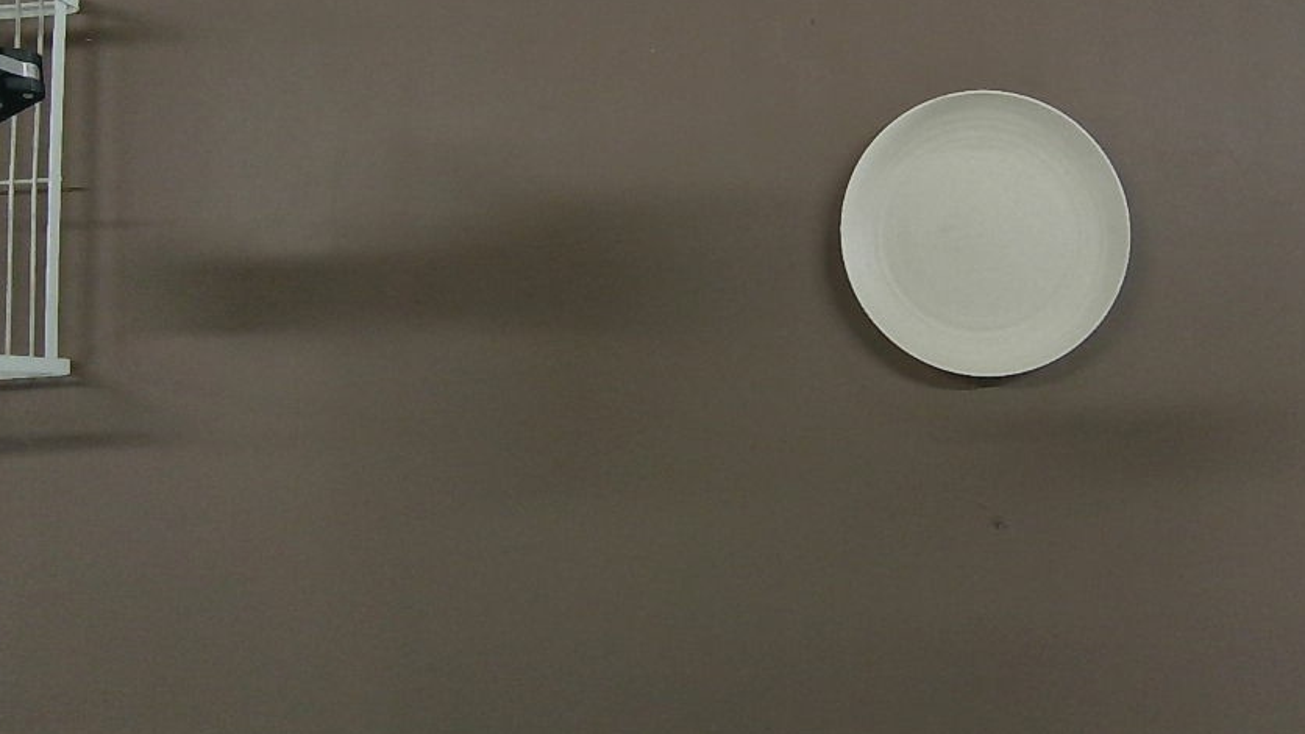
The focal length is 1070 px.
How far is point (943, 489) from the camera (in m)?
0.838
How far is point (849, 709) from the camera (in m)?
0.816
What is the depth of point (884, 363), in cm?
84.7
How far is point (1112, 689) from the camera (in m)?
0.816
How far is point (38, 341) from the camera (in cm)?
82.7
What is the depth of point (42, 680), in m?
0.814
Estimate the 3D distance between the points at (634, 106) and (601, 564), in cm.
36.5
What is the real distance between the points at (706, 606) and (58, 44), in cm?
68.8
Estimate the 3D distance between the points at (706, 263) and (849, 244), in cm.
11.6
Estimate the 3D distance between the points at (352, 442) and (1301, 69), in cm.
82.0
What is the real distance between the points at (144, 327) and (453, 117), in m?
0.292
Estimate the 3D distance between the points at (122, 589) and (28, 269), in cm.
26.0
